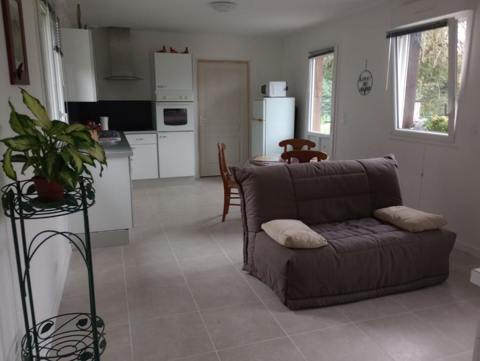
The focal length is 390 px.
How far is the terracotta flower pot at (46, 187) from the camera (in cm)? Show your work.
Endpoints: (35, 188), (64, 188)
True size ≈ 11.4 cm
Size in pixels = 64 − 35 = 29 px
Depth = focal length × true size ÷ size in pixels = 390 × 11.4 ÷ 29 = 153.3 cm
